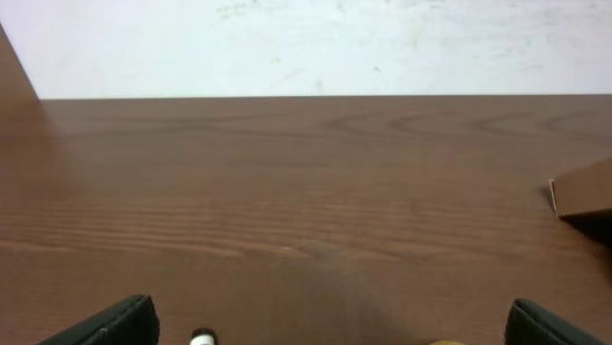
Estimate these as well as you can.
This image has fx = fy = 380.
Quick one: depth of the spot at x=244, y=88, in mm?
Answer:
~620 mm
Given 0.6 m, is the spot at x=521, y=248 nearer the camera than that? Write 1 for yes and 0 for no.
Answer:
1
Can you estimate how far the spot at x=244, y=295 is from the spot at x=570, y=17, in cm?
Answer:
~55.4 cm
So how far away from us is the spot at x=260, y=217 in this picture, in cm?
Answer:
~38.1 cm
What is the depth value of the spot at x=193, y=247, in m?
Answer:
~0.352 m
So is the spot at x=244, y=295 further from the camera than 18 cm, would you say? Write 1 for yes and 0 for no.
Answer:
1
